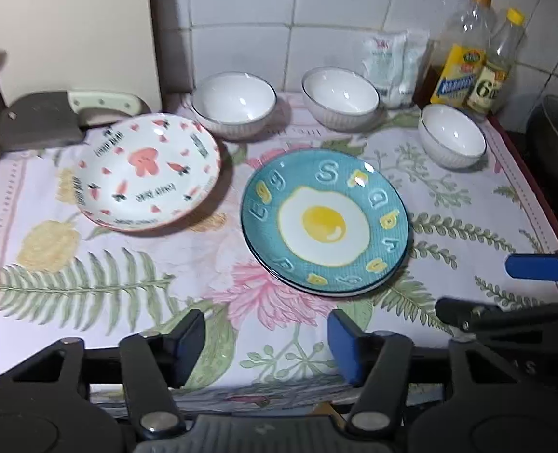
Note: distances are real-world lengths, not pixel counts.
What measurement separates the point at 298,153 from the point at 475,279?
0.945ft

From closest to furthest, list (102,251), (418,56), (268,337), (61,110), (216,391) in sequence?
(216,391) < (268,337) < (102,251) < (61,110) < (418,56)

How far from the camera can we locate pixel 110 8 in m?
0.366

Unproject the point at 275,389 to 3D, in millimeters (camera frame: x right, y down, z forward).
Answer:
(-3, 167, 343)

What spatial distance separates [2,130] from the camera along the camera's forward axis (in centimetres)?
42.7

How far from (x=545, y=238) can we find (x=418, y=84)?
353 millimetres

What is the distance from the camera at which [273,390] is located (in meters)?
0.343

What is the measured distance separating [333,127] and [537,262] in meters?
0.375

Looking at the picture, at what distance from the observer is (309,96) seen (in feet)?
1.610

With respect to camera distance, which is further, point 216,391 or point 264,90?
point 264,90

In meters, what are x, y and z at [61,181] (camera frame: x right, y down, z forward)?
(-0.304, -0.065, 0.438)

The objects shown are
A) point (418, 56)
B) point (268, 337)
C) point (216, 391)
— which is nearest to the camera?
point (216, 391)

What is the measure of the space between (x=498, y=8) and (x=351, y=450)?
27.21 inches

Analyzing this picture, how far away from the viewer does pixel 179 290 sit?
0.380m

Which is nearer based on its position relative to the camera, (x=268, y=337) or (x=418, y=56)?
(x=268, y=337)

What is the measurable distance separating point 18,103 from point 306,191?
1.470 ft

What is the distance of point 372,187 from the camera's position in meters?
0.449

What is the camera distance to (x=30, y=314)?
339 millimetres

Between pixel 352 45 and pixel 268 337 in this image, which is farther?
pixel 352 45

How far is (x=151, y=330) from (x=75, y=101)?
342 mm

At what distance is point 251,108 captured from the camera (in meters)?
0.515

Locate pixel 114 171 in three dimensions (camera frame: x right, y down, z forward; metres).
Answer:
(-0.223, -0.076, 0.452)

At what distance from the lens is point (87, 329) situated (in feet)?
1.123
